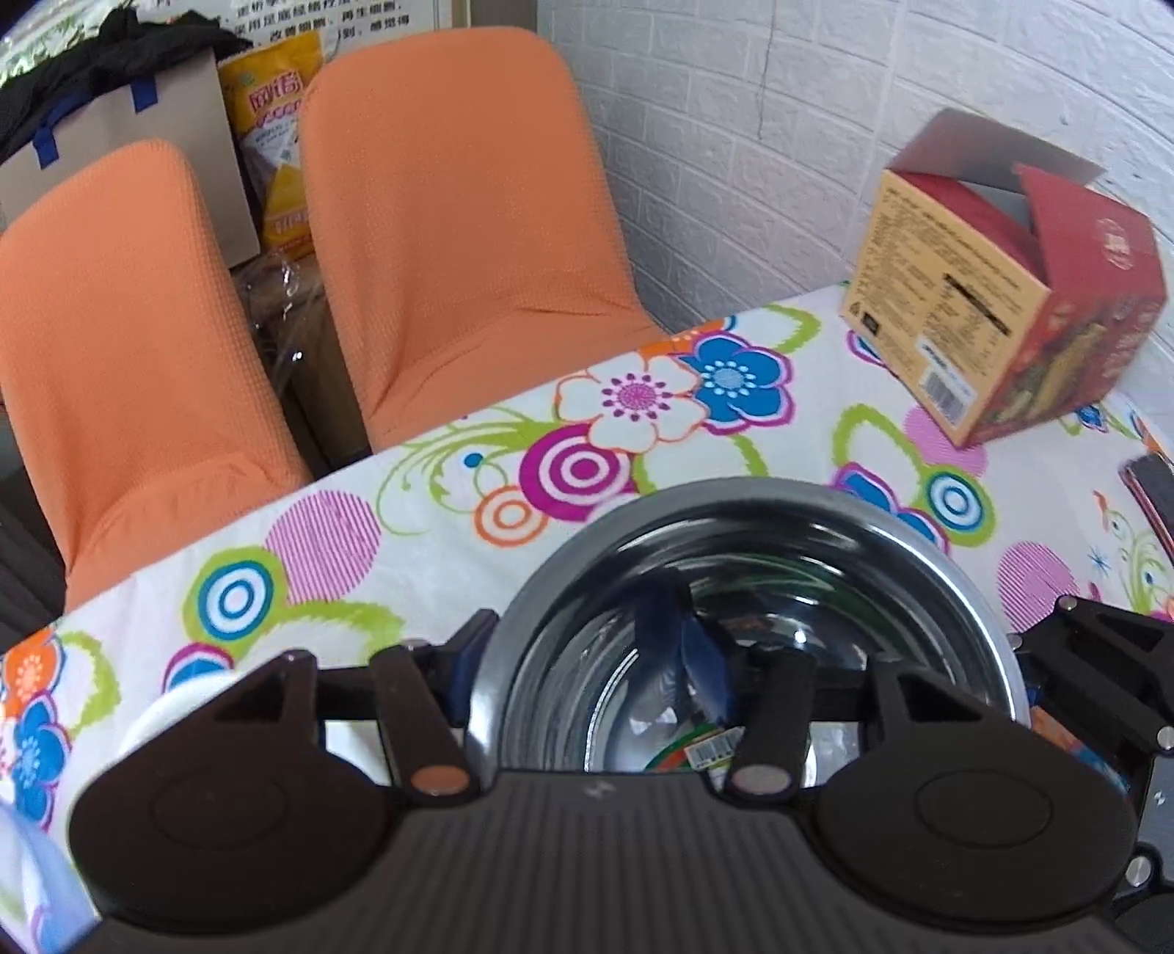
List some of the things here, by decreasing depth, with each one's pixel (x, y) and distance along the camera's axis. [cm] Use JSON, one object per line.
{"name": "orange chair", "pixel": [468, 238], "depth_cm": 59.4}
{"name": "yellow snack bag", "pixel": [263, 89], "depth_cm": 58.0}
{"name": "red cardboard box", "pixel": [1009, 293], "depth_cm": 19.3}

